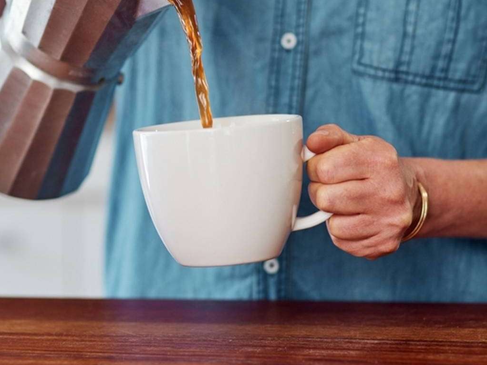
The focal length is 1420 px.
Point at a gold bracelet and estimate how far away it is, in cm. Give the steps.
Position in the image: (421, 213)
Edges: (411, 238), (424, 187)
Span in pixels = √((424 - 411)² + (238 - 187)²) = 53 px
Actual span ≈ 3.4 cm
Distance from the camera = focal length × actual span / span in pixels = 1420 × 3.4 / 53 = 91.1 cm
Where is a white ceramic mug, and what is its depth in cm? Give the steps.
Position in the image: (225, 187)
Edges: (140, 183), (329, 214)
Span in pixels = √((329 - 140)² + (214 - 183)²) = 192 px
Actual span ≈ 11.2 cm
Distance from the camera = focal length × actual span / span in pixels = 1420 × 11.2 / 192 = 82.8 cm
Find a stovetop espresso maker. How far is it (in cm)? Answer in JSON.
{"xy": [70, 17], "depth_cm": 86.1}
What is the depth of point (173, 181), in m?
0.83
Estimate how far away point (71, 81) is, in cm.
91.1
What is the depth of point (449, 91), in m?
1.06
